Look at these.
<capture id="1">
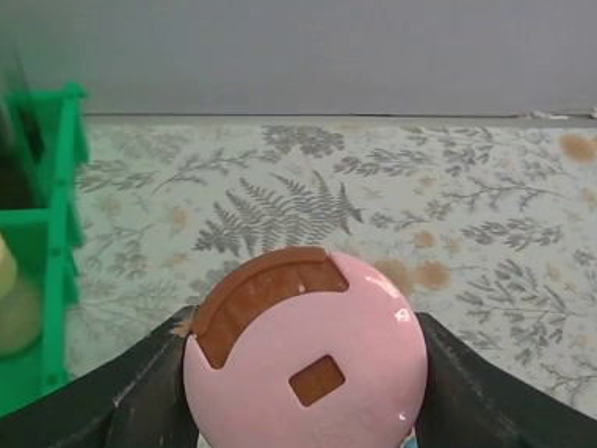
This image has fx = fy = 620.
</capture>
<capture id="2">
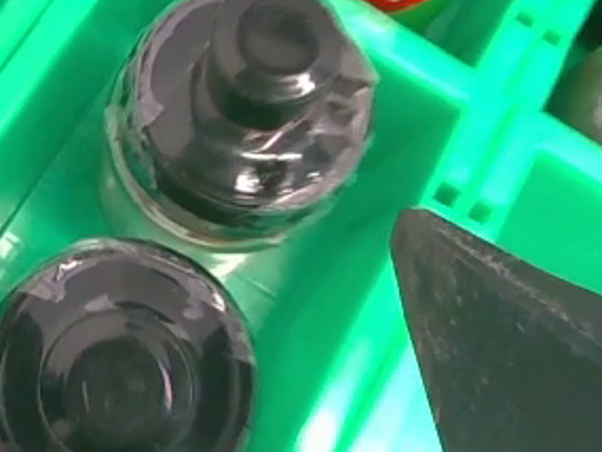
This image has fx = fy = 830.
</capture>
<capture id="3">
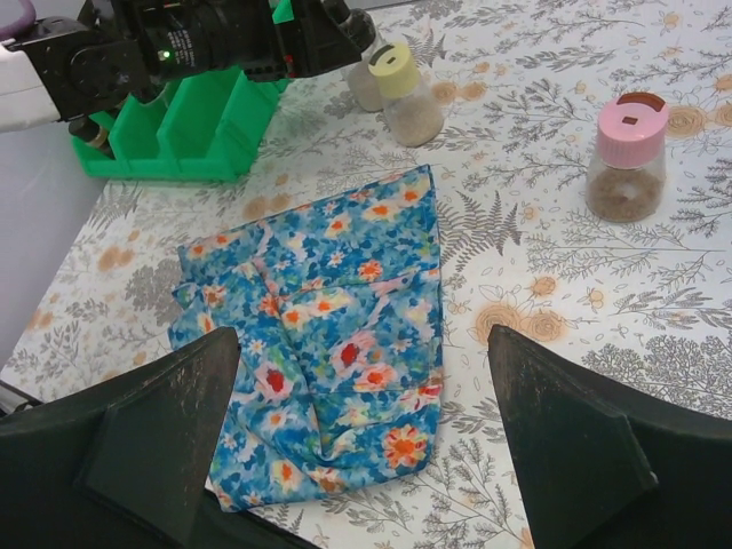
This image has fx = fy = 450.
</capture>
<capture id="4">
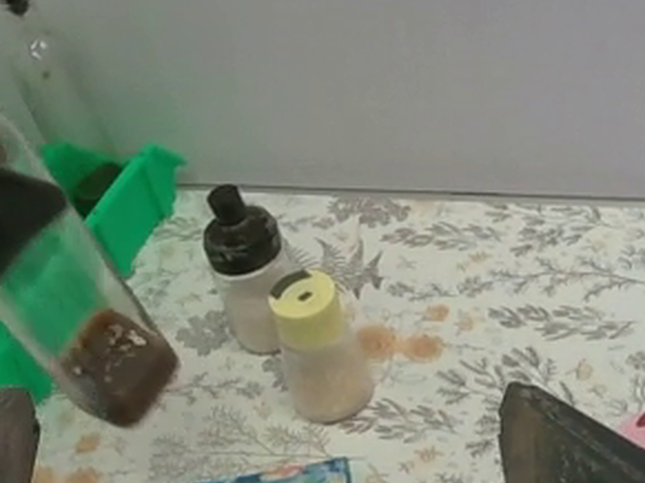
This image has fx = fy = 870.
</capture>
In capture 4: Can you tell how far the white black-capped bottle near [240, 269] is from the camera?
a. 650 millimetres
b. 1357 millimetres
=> a
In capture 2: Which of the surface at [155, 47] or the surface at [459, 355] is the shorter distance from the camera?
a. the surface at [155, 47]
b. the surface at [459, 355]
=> b
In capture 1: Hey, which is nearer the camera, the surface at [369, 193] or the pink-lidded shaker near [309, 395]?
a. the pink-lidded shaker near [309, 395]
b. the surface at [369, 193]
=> a
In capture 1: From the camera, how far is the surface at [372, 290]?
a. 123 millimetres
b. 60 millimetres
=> a
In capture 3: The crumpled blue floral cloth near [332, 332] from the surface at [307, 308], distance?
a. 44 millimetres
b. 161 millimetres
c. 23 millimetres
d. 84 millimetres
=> a
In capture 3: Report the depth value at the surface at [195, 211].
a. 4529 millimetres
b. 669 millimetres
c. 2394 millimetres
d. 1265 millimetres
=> b
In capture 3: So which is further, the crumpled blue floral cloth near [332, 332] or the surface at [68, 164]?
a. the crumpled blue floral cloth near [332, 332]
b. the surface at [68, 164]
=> b
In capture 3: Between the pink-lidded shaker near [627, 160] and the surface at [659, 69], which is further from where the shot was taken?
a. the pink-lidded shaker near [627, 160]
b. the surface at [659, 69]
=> b
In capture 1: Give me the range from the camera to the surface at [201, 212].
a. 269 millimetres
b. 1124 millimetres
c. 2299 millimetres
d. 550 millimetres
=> d
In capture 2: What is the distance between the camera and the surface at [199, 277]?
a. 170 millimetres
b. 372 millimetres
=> a
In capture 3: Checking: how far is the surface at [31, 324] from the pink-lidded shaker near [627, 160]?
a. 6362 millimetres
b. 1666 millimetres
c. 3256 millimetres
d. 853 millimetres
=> d
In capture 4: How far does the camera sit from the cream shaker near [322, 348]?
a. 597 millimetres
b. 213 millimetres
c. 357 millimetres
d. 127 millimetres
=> a
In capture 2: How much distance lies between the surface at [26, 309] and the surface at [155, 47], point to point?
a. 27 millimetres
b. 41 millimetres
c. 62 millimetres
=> c
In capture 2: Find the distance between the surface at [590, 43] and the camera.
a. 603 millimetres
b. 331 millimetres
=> b
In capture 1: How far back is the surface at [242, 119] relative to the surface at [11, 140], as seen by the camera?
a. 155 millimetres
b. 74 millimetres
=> a
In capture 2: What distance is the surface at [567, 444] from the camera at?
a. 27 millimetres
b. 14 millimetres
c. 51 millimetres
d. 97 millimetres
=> d
